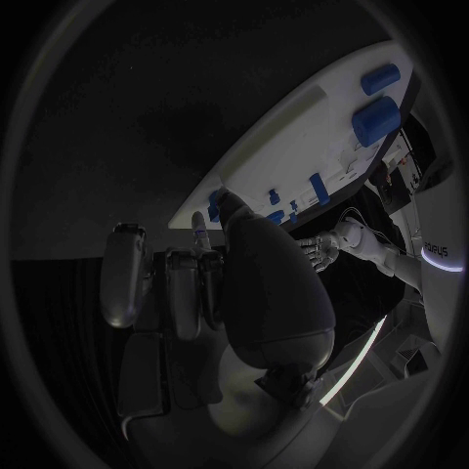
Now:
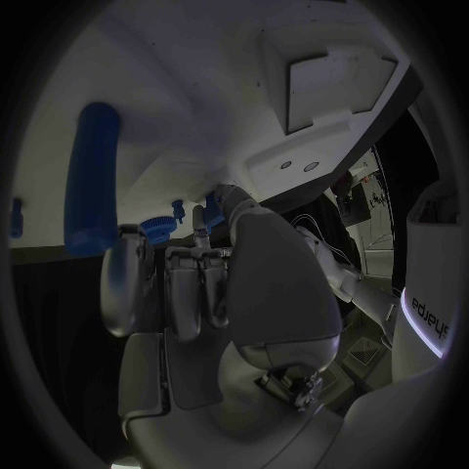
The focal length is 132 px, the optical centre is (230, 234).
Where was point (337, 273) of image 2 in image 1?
[380, 251]
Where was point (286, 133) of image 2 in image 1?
[346, 173]
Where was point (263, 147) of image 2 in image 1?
[333, 173]
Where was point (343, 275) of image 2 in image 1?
[385, 252]
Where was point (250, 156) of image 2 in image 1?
[328, 177]
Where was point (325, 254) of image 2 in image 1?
[369, 237]
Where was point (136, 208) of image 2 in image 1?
[278, 203]
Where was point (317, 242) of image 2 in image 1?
[362, 227]
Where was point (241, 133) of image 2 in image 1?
[329, 171]
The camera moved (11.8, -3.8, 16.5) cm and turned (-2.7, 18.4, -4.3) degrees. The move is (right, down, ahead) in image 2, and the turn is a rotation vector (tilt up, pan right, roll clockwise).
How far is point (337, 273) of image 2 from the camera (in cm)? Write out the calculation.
Match in image 1: (380, 251)
Lens distortion: too large to triangulate
Depth by eye ≈ 39.1 cm
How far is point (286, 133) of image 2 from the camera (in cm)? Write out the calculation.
Match in image 1: (346, 173)
Lens distortion: too large to triangulate
Depth by eye ≈ 6.1 cm
